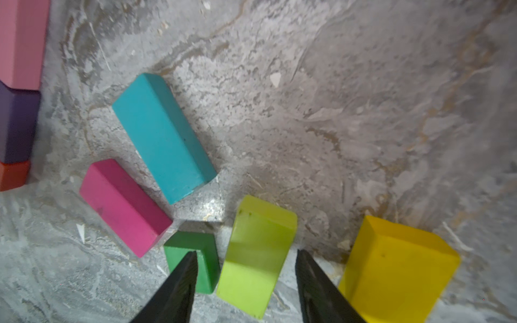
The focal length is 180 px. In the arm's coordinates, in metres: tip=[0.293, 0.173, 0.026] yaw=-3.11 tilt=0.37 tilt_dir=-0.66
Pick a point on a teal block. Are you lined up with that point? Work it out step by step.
Teal block: pixel (146, 108)
Where the gripper would land: (249, 262)
Offset right in the picture ~ -0.055 m
Offset up in the picture ~ 0.073 m
Picture right, in the arm's axes = (cos(yaw), sin(yaw)) = (cos(-3.11), sin(-3.11)) = (-1.000, -0.032)
Picture up, in the arm's axes = (-sin(yaw), cos(yaw)) = (0.032, -1.000)
Move = offset right * picture right + offset up * picture up = -0.055 * (-1.000, -0.032) + 0.073 * (0.032, -1.000) = (0.057, -0.071) m
Goal = tip + move = (0.293, 0.173) + (0.057, -0.071) = (0.350, 0.102) m
Length of the move = sqrt(0.057**2 + (-0.071)**2) = 0.091 m
Lined up (within 0.02 m)? 0.091 >= 0.02, so no
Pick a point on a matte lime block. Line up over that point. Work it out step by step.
Matte lime block: pixel (264, 224)
Where the gripper would land: (249, 262)
Offset right in the picture ~ 0.008 m
Offset up in the picture ~ 0.023 m
Picture right, in the arm's axes = (cos(yaw), sin(yaw)) = (cos(-3.11), sin(-3.11)) = (-1.000, -0.032)
Picture up, in the arm's axes = (-sin(yaw), cos(yaw)) = (0.032, -1.000)
Move = offset right * picture right + offset up * picture up = 0.008 * (-1.000, -0.032) + 0.023 * (0.032, -1.000) = (-0.007, -0.023) m
Goal = tip + move = (0.293, 0.173) + (-0.007, -0.023) = (0.286, 0.150) m
Length of the move = sqrt((-0.007)**2 + (-0.023)**2) = 0.024 m
Lined up before the move (within 0.02 m)? 0.024 >= 0.02, so no
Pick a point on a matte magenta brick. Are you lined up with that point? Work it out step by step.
Matte magenta brick: pixel (110, 191)
Where the gripper would land: (249, 262)
Offset right in the picture ~ -0.092 m
Offset up in the picture ~ 0.025 m
Picture right, in the arm's axes = (cos(yaw), sin(yaw)) = (cos(-3.11), sin(-3.11)) = (-1.000, -0.032)
Picture up, in the arm's axes = (-sin(yaw), cos(yaw)) = (0.032, -1.000)
Move = offset right * picture right + offset up * picture up = -0.092 * (-1.000, -0.032) + 0.025 * (0.032, -1.000) = (0.093, -0.022) m
Goal = tip + move = (0.293, 0.173) + (0.093, -0.022) = (0.386, 0.151) m
Length of the move = sqrt(0.093**2 + (-0.022)**2) = 0.096 m
Lined up (within 0.02 m)? 0.096 >= 0.02, so no
